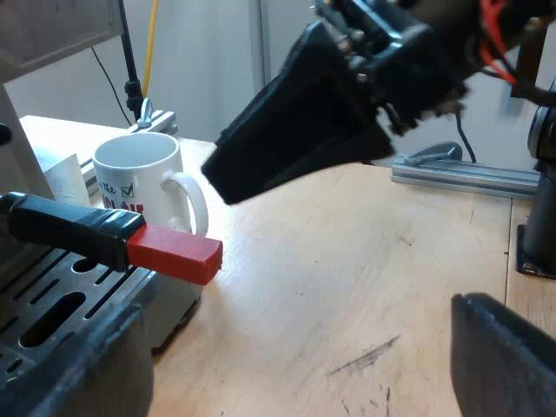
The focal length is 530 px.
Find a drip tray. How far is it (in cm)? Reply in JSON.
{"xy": [50, 299], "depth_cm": 38.1}
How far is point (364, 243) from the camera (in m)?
0.527
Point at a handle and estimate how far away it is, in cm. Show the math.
Location: (182, 180)
Edge pixels: (169, 171), (208, 224)
Span in pixels = sqrt((208 - 169)**2 + (224 - 171)**2) = 66 px
Physical span ~ 6.1 cm
Depth = focal length * physical span / span in pixels = 530 * 6.1 / 66 = 49.0 cm
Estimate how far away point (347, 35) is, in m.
0.192
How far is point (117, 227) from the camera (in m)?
0.271
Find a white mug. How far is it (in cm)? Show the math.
Location: (142, 177)
Edge pixels: (94, 166), (200, 188)
Span in pixels = sqrt((200 - 94)**2 + (188 - 166)**2) = 108 px
Physical span ~ 10.0 cm
Depth = focal length * physical span / span in pixels = 530 * 10.0 / 108 = 49.1 cm
